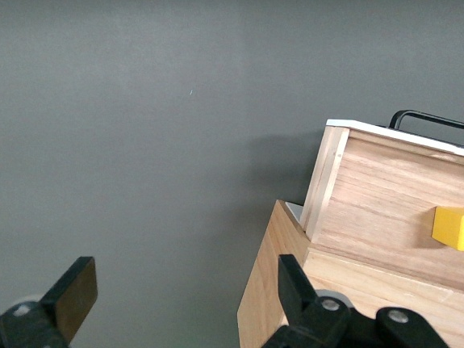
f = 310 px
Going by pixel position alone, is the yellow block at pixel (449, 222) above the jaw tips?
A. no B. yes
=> B
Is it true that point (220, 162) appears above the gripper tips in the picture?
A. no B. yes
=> B
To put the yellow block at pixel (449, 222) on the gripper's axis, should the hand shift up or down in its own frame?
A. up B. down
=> B
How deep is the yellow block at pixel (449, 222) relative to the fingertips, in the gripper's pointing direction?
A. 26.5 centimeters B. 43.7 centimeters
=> A
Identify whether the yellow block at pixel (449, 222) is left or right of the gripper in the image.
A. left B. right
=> B
